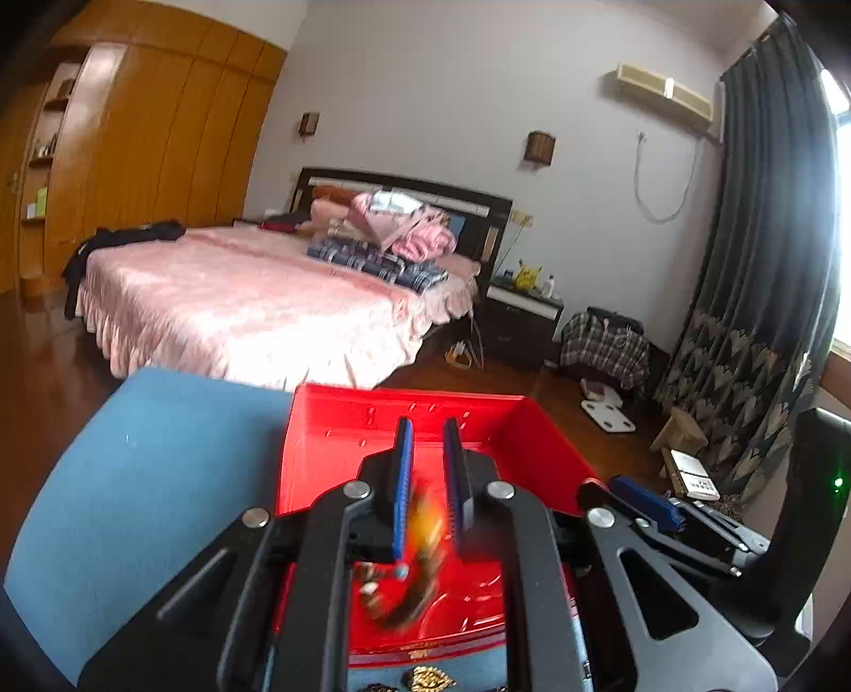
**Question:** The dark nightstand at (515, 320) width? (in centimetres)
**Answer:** Side to side, the width of the dark nightstand at (515, 320) is about 49.4 cm.

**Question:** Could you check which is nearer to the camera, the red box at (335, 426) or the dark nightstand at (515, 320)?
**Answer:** Looking at the red box at (335, 426) and the dark nightstand at (515, 320), what sits nearer the lens is the red box.

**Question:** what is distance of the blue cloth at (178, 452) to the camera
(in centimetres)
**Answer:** By my estimate, the blue cloth at (178, 452) is 22.9 cm from the camera.

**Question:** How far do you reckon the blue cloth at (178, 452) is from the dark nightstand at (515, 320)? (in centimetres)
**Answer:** The 3D distance between the blue cloth at (178, 452) and the dark nightstand at (515, 320) comes to 190.7 cm.

